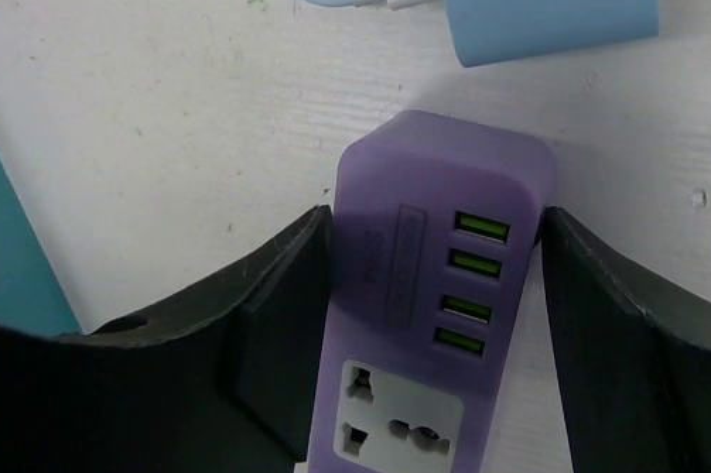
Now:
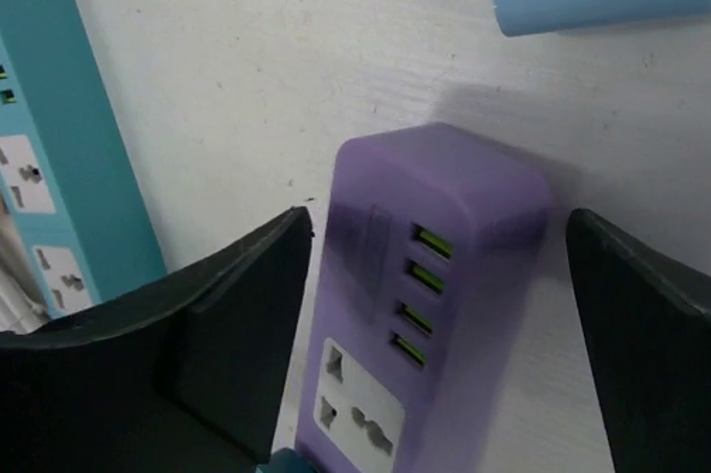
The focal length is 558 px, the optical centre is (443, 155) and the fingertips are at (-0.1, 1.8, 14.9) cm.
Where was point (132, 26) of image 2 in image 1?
[23, 73]
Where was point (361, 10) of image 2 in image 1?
[298, 46]
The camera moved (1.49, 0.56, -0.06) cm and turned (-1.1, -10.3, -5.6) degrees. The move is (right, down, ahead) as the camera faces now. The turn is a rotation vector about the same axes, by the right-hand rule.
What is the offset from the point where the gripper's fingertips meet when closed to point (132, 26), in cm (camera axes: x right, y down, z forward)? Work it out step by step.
In image 1: (23, 73)
Lens distortion: small
With the camera's turn undone = (23, 73) rotated by (1.1, 10.3, 5.6) degrees = (171, 39)
Parallax in x = 171 − 132 = 39 px
Pixels from centre = 171 − 443 = -272 px
Depth = (focal length × move right − pixels from centre × move ahead) / parallax = (558 × 1.49 − (-272) × (-0.06)) / 39 = (831.42 − 16.32) / 39 = 815.1 / 39 = 20.9 cm
Right of the camera ≈ -11.8 cm
Down from the camera ≈ -4.9 cm
Offset = (right, down, depth) − fingertips = (-11.8, -4.9, 20.9) − (-0.1, 1.8, 14.9) = (-11.7, -6.7, 6.0) cm
If I closed now, would that point be between the fingertips? no
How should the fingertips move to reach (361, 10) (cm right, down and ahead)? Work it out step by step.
In image 1: (298, 46)
Lens distortion: small
With the camera's turn undone = (298, 46) rotated by (1.1, 10.3, 5.6) degrees = (412, 30)
Parallax in x = 412 − 361 = 51 px
Pixels from centre = 412 − 443 = -31 px
Depth = (focal length × move right − pixels from centre × move ahead) / parallax = (558 × 1.49 − (-31) × (-0.06)) / 51 = (831.42 − 1.86) / 51 = 829.56 / 51 = 16.3 cm
Right of the camera = (x − centre x) × depth / focal length = (361 − 443) × 16.3 / 558 = -2.4 cm
Down from the camera = (y − centre y) × depth / focal length = (10 − 155) × 16.3 / 558 = -4.2 cm
Offset = (right, down, depth) − fingertips = (-2.4, -4.2, 16.3) − (-0.1, 1.8, 14.9) = (-2.3, -6.0, 1.4) cm
If I closed now, would that point be between the fingertips? no
